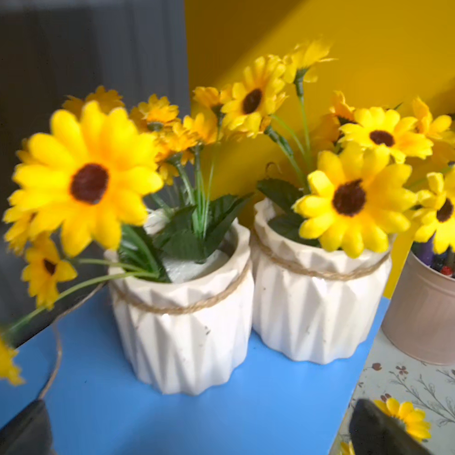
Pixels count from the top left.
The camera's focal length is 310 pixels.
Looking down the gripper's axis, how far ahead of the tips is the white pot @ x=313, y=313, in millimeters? 80
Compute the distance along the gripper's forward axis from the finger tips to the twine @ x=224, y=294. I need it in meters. 0.069
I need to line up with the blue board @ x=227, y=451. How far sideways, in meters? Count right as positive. 0.015
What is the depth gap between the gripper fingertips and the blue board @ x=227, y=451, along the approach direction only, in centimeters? 3.7
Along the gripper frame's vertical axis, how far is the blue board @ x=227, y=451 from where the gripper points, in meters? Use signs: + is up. -0.081
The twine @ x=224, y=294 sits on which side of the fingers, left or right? right
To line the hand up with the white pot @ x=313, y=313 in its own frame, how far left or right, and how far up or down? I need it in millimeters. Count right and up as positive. (67, -29)
